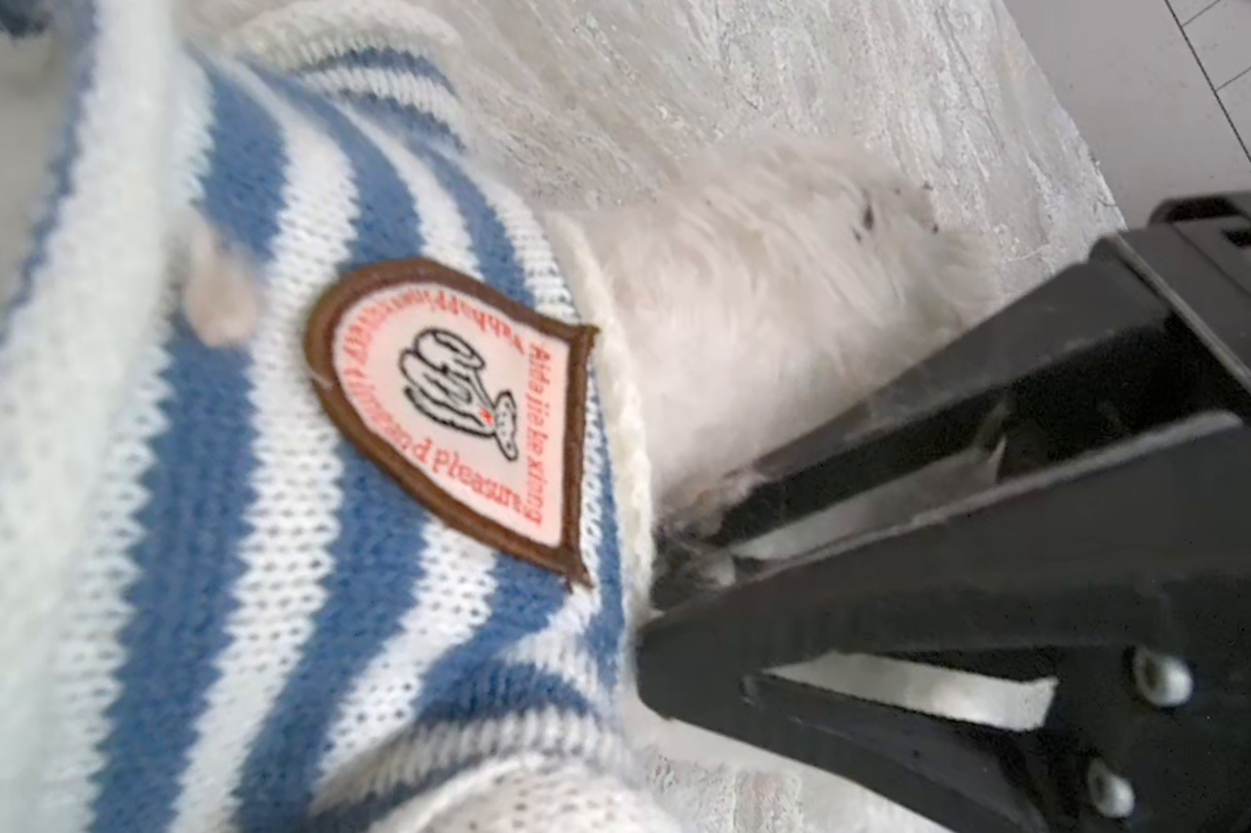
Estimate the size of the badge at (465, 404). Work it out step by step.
Actual size ≈ 3.5 cm
Edge pixels: (306, 337), (583, 455)
Size in the image = √((583 - 306)² + (455 - 337)²) = 301 px
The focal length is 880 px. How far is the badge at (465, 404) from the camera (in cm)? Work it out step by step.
Depth = focal length · actual size / size in the image = 880 · 3.5 / 301 = 10.2 cm
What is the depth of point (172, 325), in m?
0.08
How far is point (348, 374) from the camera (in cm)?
8.9
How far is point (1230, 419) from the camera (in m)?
0.10
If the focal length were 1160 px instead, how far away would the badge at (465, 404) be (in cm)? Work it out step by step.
Depth = focal length · actual size / size in the image = 1160 · 3.5 / 301 = 13.5 cm
